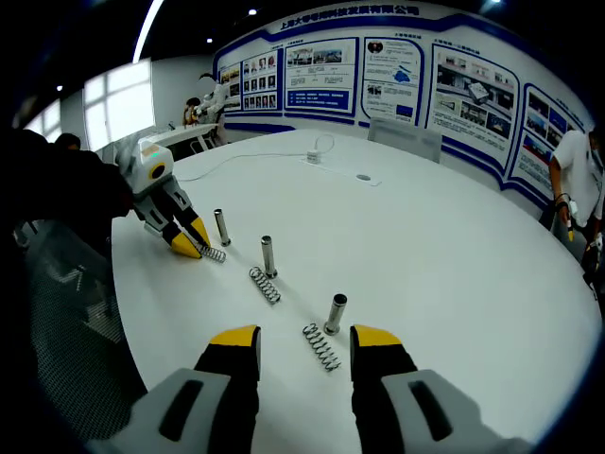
(1) distance point column 430, row 246 and point column 341, row 355
1. 128 mm 2. 452 mm 3. 848 mm 4. 241 mm
Solution: 4
(2) distance point column 389, row 224 and point column 419, row 96
1. 4227 mm 2. 1944 mm
Solution: 2
(3) distance point column 344, row 103 and point column 380, row 313
1. 2428 mm 2. 1420 mm
Solution: 1
(4) Report the depth value at point column 389, row 224.
1. 339 mm 2. 955 mm 3. 569 mm 4. 202 mm
Solution: 1
(5) Can you tell how far point column 430, row 246 is from the camera?
1. 295 mm 2. 90 mm 3. 163 mm
Solution: 1
